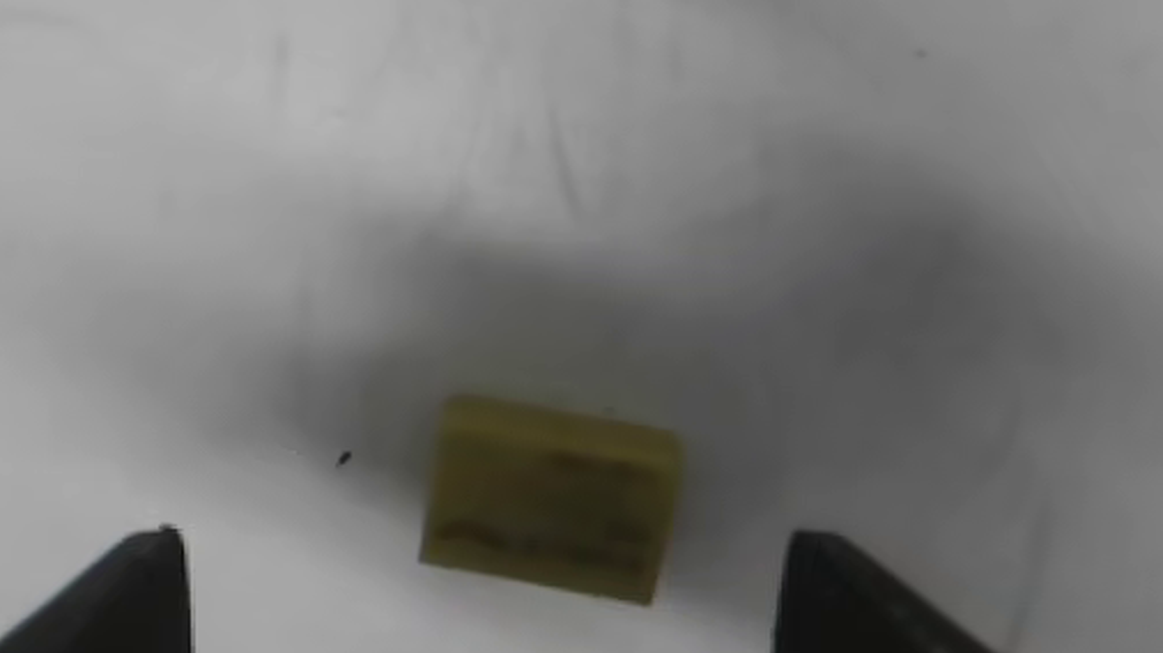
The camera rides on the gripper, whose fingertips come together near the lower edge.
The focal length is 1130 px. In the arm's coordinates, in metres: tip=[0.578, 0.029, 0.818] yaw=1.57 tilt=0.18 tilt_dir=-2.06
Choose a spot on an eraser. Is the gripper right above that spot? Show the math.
Eraser: pixel (550, 497)
Going straight down, the gripper lands at: (509, 526)
Gap right in the picture ≈ 0.005 m
Gap up in the picture ≈ 0.004 m
Picture right, in the arm's axes = (cos(yaw), sin(yaw)) = (cos(1.57), sin(1.57)) = (0.001, 1.000)
Picture up, in the arm's axes = (-sin(yaw), cos(yaw)) = (-1.000, 0.001)
Move = gap right × picture right + gap up × picture up = 0.005 × (0.001, 1.000) + 0.004 × (-1.000, 0.001) = (-0.004, 0.005) m
New position = tip + move = (0.578, 0.029) + (-0.004, 0.005) = (0.574, 0.034) m
Length of the move = √((-0.004)² + 0.005²) = 0.006 m
Lined up (within 0.02 m)? 0.006 < 0.02, so yes
